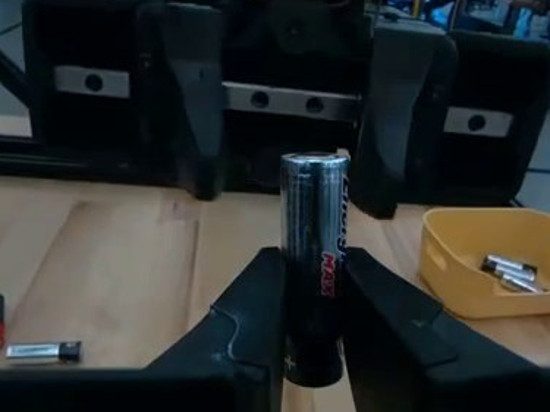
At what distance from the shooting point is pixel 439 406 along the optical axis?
56 mm

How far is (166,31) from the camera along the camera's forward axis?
0.146 m

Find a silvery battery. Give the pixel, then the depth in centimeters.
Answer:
(316,235), 9.7 centimeters

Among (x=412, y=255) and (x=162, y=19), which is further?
(x=412, y=255)

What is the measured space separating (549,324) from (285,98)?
39.9 cm

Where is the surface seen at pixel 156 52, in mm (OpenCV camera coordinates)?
(-38, -49, 148)

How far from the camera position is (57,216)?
1.629ft

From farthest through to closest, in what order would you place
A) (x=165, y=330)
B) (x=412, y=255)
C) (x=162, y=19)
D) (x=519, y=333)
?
(x=412, y=255), (x=519, y=333), (x=165, y=330), (x=162, y=19)

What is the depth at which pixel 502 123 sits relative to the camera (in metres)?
0.175

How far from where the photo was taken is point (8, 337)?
352 mm

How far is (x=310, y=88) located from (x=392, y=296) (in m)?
0.111

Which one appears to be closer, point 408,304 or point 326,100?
point 408,304

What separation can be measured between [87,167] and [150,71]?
17.35 inches

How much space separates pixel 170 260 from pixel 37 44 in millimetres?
319

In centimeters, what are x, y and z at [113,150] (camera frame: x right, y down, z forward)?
(-5.9, -2.0, 17.1)

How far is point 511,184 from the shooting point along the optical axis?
0.181 m

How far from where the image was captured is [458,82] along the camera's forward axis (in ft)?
0.554

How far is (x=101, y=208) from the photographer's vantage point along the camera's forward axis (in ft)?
1.699
